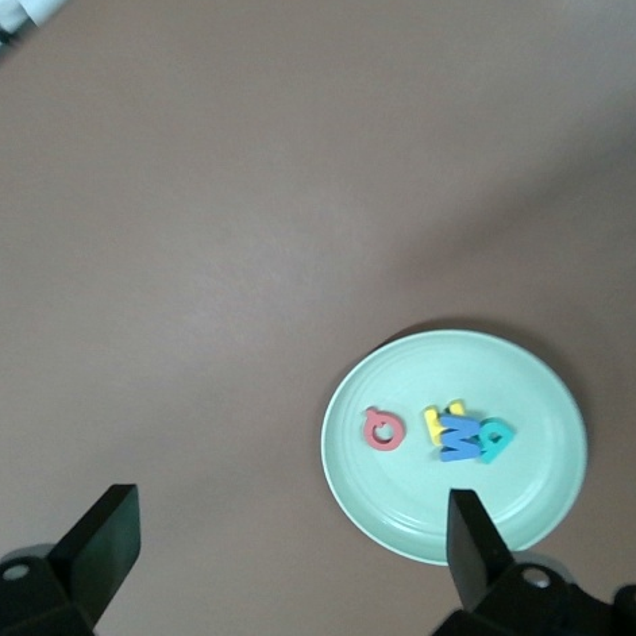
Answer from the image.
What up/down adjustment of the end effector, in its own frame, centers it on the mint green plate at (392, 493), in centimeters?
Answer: 11.0 cm down
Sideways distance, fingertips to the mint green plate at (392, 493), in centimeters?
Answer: 6.4 cm right
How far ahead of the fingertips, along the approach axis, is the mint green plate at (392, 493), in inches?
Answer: 10.5 in
